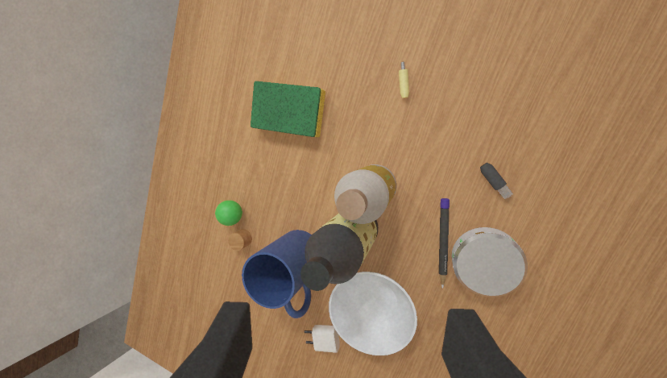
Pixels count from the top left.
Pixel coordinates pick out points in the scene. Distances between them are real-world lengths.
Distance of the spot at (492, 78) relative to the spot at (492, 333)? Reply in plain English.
My estimate is 34.4 cm.
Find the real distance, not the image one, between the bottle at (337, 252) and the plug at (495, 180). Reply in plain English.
Looks like 22.6 cm.
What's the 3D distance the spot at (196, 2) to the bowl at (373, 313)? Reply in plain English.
Just about 57.1 cm.
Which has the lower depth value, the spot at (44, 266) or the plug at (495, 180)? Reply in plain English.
The plug at (495, 180).
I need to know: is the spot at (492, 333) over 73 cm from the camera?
No.
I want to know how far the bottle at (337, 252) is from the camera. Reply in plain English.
Around 31.2 cm.
